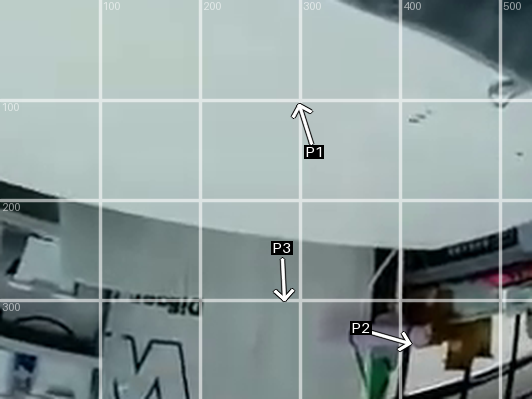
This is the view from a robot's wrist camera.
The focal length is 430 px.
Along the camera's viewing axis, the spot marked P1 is 1.2 ft out.
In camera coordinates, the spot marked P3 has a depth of 8.7 ft.
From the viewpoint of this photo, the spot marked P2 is 6.9 ft away.
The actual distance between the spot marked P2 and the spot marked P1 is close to 6.9 ft.
